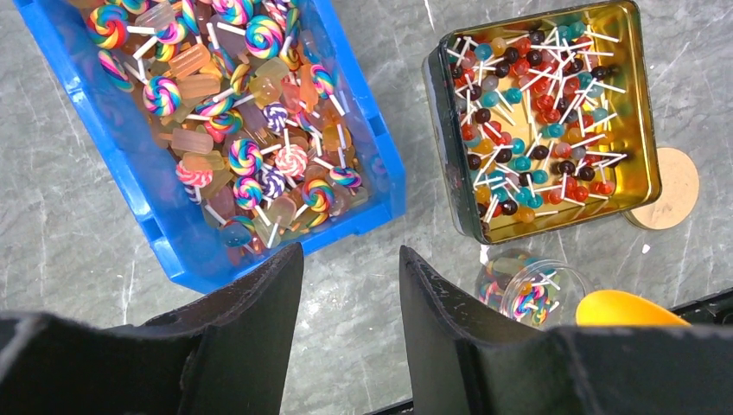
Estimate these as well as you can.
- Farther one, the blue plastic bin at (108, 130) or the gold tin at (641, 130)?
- Looks like the gold tin.
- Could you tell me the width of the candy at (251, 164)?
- Probably around 2.4 cm.
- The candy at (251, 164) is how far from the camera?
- The camera is 28.0 cm from the candy at (251, 164).
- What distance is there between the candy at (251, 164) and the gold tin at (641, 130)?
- approx 33.3 cm
